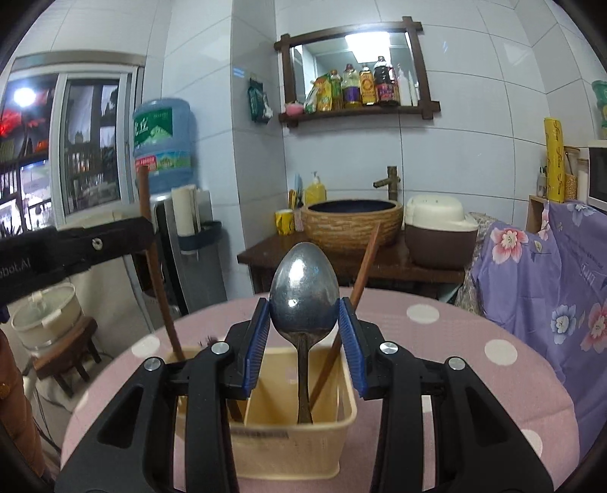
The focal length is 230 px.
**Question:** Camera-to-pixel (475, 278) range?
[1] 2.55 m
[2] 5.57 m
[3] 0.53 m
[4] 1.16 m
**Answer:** [3]

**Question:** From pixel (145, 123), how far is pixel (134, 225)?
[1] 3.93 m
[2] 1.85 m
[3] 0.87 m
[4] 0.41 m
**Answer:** [3]

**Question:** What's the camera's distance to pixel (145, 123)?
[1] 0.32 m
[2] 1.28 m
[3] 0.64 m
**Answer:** [3]

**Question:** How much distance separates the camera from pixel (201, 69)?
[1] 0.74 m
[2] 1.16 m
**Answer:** [1]

